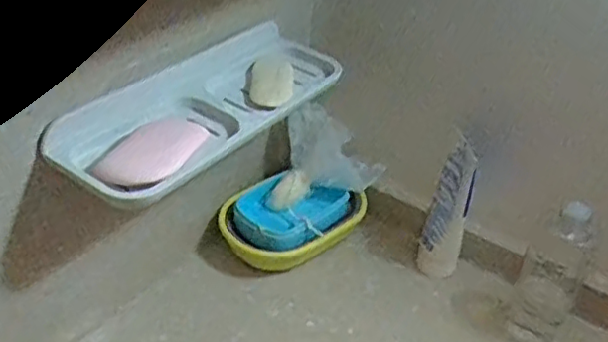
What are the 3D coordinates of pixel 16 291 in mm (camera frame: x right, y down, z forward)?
(-209, 88, 462)

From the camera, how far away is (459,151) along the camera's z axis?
0.575m

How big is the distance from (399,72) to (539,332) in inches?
10.77

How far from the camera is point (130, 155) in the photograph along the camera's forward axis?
44.2cm

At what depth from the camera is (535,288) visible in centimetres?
58.8

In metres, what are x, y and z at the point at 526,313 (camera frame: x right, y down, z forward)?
(0.202, 0.130, 0.580)

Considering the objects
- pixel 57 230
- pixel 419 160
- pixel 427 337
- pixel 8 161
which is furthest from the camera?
pixel 419 160

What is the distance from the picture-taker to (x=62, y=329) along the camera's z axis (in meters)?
0.529

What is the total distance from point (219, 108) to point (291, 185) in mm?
167

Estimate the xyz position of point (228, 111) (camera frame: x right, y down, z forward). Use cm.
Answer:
(-5.9, -4.6, 49.9)

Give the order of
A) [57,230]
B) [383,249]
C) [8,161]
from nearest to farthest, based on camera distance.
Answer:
1. [8,161]
2. [57,230]
3. [383,249]

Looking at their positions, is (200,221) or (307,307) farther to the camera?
(200,221)

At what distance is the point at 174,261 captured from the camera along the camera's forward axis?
64.0 centimetres

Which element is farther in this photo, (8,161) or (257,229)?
(257,229)

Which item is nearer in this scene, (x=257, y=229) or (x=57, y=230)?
(x=57, y=230)

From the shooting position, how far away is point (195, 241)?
2.137 feet

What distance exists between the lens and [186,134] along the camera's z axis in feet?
1.551

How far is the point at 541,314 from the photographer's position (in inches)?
22.70

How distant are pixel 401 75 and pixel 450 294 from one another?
0.711 feet

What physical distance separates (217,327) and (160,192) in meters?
0.197

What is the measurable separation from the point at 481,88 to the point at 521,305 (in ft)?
0.664

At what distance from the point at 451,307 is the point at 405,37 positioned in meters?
0.258

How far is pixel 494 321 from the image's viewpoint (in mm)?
581
